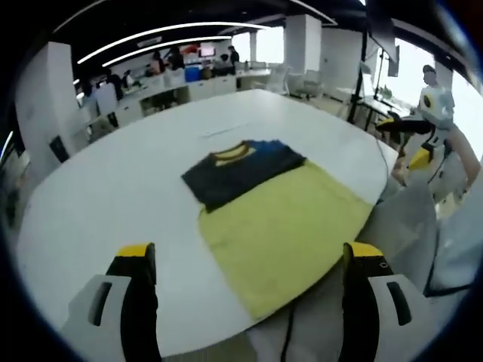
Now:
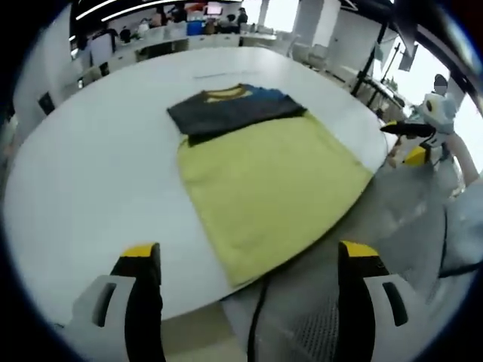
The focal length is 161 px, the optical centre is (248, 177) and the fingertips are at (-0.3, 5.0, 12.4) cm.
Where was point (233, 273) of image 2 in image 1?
[254, 309]
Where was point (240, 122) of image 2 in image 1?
[249, 184]
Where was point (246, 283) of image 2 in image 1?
[266, 315]
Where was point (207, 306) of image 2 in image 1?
[235, 335]
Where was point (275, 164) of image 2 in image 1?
[283, 219]
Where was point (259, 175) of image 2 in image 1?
[270, 232]
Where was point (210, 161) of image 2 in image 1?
[227, 226]
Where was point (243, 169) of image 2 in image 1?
[256, 229]
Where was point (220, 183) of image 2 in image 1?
[238, 244]
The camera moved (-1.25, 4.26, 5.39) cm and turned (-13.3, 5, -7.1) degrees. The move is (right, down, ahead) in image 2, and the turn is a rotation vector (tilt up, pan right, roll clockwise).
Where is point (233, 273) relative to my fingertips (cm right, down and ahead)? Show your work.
Same point in image 1: (254, 309)
Lens distortion: too large to triangulate
Depth by eye ≈ 16.7 cm
Right of the camera ≈ -1.8 cm
Down from the camera ≈ 11.5 cm
From the fingertips = (right, down, depth) - fingertips = (-1.8, 11.5, 16.7) - (-0.3, 5.0, 12.4) = (-1.5, 6.5, 4.3) cm
Between the fingers? no
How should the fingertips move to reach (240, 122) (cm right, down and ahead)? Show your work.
Same point in image 1: (249, 184)
Lens distortion: too large to triangulate
Depth by eye ≈ 32.6 cm
Right of the camera ≈ -1.7 cm
Down from the camera ≈ -11.5 cm
From the fingertips = (right, down, depth) - fingertips = (-1.7, -11.5, 32.6) - (-0.3, 5.0, 12.4) = (-1.4, -16.5, 20.2) cm
Between the fingers? no
